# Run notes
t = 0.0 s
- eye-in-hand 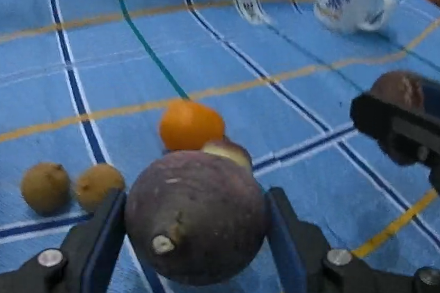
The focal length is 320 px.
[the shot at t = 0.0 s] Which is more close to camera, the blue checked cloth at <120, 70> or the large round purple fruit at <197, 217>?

large round purple fruit

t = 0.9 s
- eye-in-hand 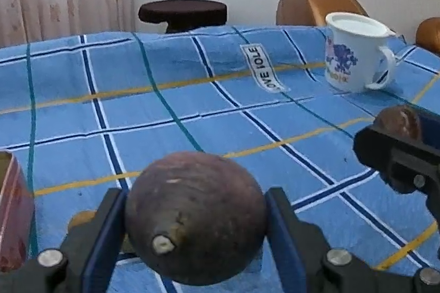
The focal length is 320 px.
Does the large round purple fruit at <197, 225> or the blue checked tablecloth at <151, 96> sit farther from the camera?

blue checked tablecloth

